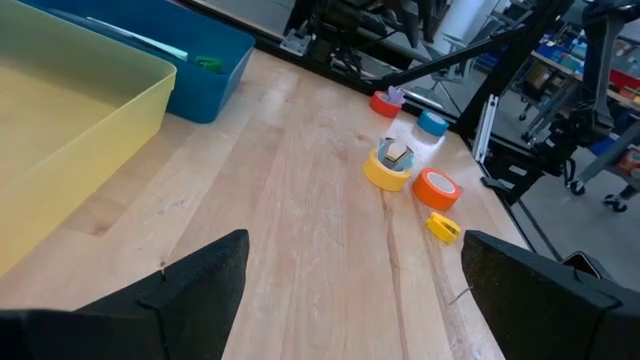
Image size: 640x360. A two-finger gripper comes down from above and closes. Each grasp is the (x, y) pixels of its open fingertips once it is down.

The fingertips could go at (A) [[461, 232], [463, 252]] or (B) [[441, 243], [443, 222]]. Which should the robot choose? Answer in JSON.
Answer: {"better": "B", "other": "misses"}

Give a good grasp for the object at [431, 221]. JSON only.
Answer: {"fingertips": [[415, 209], [466, 252]]}

